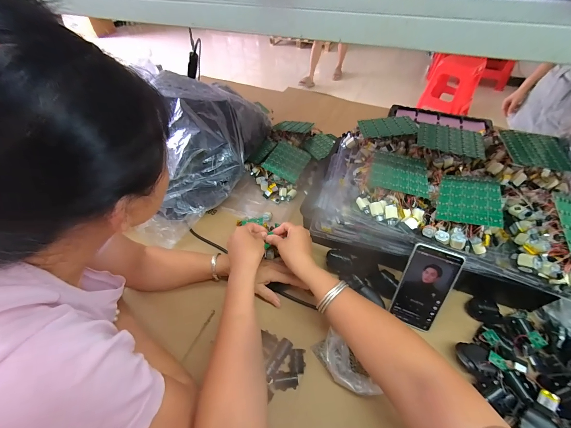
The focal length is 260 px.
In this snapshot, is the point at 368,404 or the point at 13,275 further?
the point at 368,404

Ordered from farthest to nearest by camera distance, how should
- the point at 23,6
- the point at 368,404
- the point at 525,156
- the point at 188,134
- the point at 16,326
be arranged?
1. the point at 188,134
2. the point at 525,156
3. the point at 368,404
4. the point at 16,326
5. the point at 23,6

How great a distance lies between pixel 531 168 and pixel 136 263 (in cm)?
81.1

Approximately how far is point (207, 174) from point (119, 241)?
0.258 meters

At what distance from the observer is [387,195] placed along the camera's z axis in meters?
0.482

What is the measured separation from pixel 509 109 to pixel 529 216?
1.119m

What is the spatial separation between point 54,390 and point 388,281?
0.531m

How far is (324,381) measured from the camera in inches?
16.60

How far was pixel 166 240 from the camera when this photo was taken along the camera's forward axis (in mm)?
616

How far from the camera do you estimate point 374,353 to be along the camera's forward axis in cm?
34.9

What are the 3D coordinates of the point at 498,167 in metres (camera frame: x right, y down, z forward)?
(0.425, -0.093, 0.512)

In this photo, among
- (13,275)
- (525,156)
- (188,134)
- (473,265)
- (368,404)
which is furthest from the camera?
(188,134)

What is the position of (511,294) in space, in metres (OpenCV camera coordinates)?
(0.450, 0.161, 0.511)

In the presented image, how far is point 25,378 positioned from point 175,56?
1217 mm

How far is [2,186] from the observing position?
7.28 inches

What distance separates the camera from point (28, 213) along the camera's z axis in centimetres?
20.3

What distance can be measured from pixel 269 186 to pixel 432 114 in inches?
30.65

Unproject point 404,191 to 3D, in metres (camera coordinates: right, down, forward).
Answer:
(0.217, -0.041, 0.469)

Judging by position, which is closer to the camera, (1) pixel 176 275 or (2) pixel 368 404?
(2) pixel 368 404

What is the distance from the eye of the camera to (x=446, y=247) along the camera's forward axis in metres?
0.436

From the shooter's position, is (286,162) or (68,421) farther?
(286,162)

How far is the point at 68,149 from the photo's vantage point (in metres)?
0.204

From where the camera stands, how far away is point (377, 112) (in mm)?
1040
